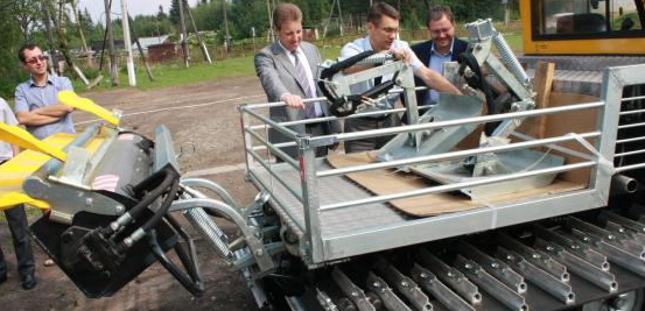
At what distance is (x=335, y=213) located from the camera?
3.00 metres

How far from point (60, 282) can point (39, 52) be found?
6.66 ft

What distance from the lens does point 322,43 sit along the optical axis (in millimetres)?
40894

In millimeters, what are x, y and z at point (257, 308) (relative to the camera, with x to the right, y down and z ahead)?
(-490, 1146, 4121)

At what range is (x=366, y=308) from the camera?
267 cm

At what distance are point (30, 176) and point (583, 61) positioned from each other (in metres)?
3.53

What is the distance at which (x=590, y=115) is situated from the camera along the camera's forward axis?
3.02 m

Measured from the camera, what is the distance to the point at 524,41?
444 cm

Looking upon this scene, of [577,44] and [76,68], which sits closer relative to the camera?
[577,44]

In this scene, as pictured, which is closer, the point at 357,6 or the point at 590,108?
the point at 590,108

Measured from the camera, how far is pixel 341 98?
11.0 ft

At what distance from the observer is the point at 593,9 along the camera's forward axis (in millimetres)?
3834

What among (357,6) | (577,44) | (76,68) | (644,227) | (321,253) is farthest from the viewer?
(357,6)

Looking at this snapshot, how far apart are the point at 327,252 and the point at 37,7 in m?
33.6

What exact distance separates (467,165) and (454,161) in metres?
0.21

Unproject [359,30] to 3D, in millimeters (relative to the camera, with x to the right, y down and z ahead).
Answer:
(3647, -12196, 53518)

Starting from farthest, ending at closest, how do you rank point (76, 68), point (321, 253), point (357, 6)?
1. point (357, 6)
2. point (76, 68)
3. point (321, 253)

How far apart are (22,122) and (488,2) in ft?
157

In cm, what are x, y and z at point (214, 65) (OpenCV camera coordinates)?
(-599, -496, 3029)

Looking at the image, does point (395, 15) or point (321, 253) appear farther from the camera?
point (395, 15)

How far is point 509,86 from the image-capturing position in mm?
3336

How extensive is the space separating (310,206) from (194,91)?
16.4 m

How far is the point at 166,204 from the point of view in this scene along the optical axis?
272cm
